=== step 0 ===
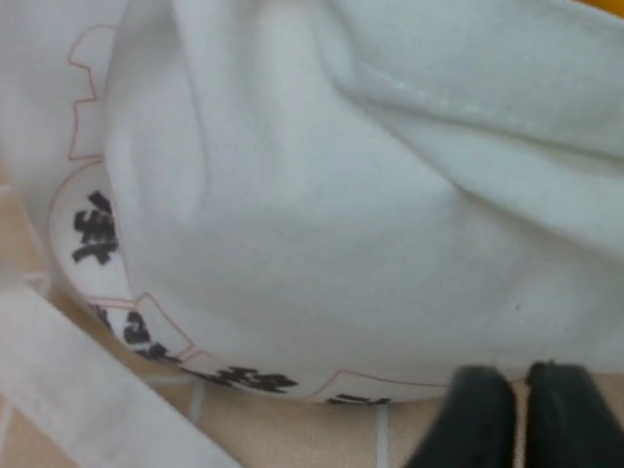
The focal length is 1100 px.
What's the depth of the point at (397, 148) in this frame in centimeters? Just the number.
18.3

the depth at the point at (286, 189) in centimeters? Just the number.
18.7

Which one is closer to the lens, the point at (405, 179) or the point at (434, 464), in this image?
point at (434, 464)

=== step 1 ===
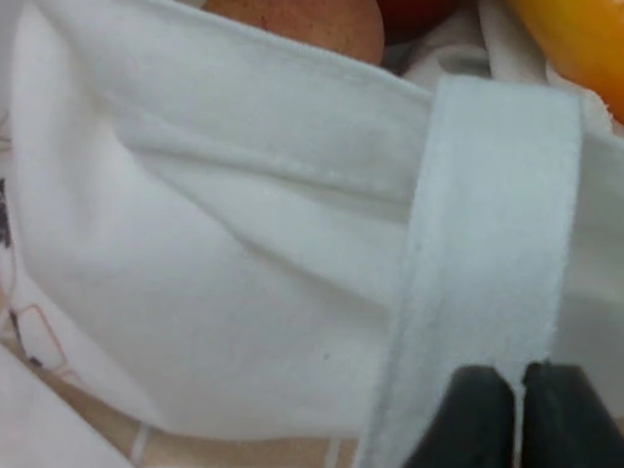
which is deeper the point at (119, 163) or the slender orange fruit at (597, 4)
slender orange fruit at (597, 4)

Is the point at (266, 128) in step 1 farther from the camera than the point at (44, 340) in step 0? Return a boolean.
False

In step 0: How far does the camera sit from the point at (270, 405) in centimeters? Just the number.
28.5

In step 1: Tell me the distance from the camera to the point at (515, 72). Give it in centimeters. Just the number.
33.8

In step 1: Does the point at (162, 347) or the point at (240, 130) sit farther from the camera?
point at (162, 347)

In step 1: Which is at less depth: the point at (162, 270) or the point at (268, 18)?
point at (162, 270)

